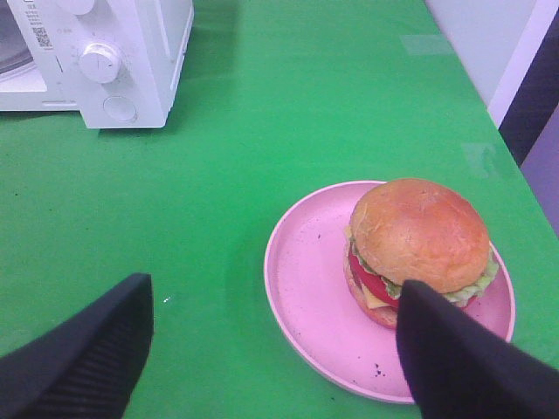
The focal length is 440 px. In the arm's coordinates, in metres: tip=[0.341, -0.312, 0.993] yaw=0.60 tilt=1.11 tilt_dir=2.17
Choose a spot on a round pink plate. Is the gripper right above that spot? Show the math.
Round pink plate: at (306, 288)
Going straight down, the gripper lands: below the picture
Offset right in the picture ~ 0.028 m
Offset up in the picture ~ 0.144 m
Picture right, in the arm's axes = (cos(yaw), sin(yaw)) = (cos(0.60), sin(0.60)) = (0.825, 0.565)
Picture up, in the arm's axes = (-sin(yaw), cos(yaw)) = (-0.565, 0.825)
Move = offset right * picture right + offset up * picture up = 0.028 * (0.825, 0.565) + 0.144 * (-0.565, 0.825) = (-0.058, 0.135) m
Goal = tip + move = (0.341, -0.312) + (-0.058, 0.135) = (0.283, -0.177) m
Distance to move = sqrt((-0.058)**2 + 0.135**2) = 0.147 m
Lined up (within 0.02 m)? 0.147 >= 0.02, so no
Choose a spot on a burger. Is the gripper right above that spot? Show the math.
Burger: at (419, 236)
Going straight down, the gripper lands: below the picture
Offset right in the picture ~ 0.098 m
Offset up in the picture ~ 0.121 m
Picture right, in the arm's axes = (cos(yaw), sin(yaw)) = (cos(0.60), sin(0.60)) = (0.825, 0.565)
Picture up, in the arm's axes = (-sin(yaw), cos(yaw)) = (-0.565, 0.825)
Move = offset right * picture right + offset up * picture up = 0.098 * (0.825, 0.565) + 0.121 * (-0.565, 0.825) = (0.012, 0.155) m
Goal = tip + move = (0.341, -0.312) + (0.012, 0.155) = (0.353, -0.157) m
Distance to move = sqrt(0.012**2 + 0.155**2) = 0.155 m
Lined up (within 0.02 m)? 0.155 >= 0.02, so no
